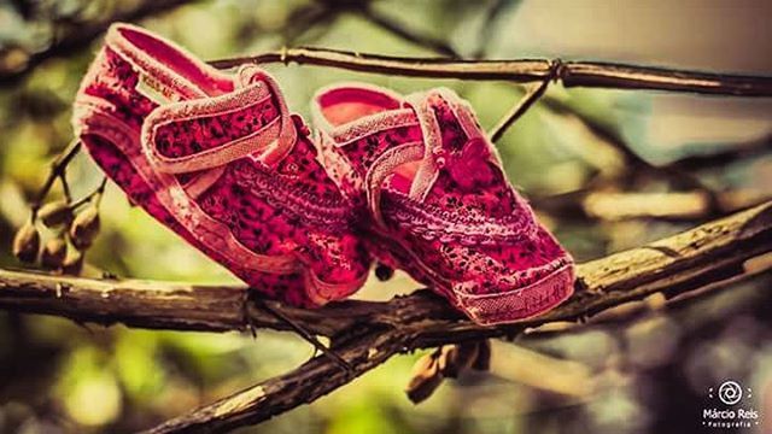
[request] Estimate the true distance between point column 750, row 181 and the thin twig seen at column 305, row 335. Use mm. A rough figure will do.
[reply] Approx. 155 millimetres
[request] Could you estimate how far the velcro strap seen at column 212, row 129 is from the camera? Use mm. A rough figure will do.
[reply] Approx. 510 millimetres
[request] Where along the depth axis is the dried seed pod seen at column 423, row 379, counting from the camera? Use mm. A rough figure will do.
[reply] Approx. 559 millimetres
